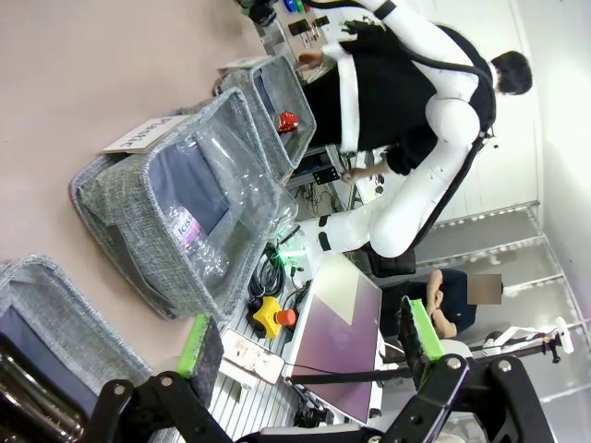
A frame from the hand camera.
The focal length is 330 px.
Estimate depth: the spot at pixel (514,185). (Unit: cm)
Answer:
About 320.1cm from the camera.
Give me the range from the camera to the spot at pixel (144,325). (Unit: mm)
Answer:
It's 375mm away.
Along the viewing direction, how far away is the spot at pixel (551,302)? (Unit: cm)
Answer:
The depth is 239.2cm.
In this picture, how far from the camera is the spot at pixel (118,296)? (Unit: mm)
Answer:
It's 349mm away.
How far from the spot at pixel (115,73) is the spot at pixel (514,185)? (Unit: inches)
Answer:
They're about 154.3in apart.
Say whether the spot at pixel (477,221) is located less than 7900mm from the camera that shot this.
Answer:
Yep.
